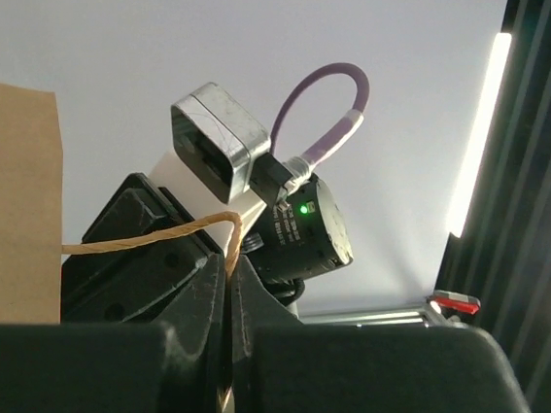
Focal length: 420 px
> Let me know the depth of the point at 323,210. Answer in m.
0.256 m
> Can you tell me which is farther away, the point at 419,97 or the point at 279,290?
The point at 419,97
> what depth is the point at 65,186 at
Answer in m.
0.718 m
